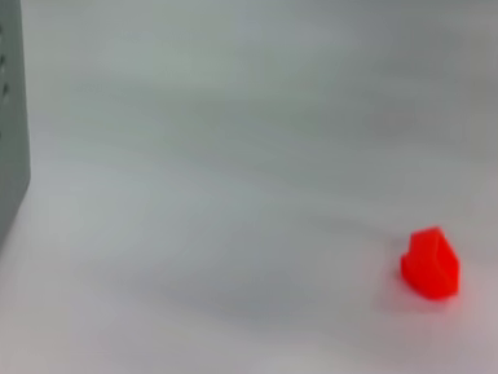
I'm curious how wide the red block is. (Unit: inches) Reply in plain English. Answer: roughly 0.7 inches
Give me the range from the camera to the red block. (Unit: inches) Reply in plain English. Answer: That's 9.5 inches.
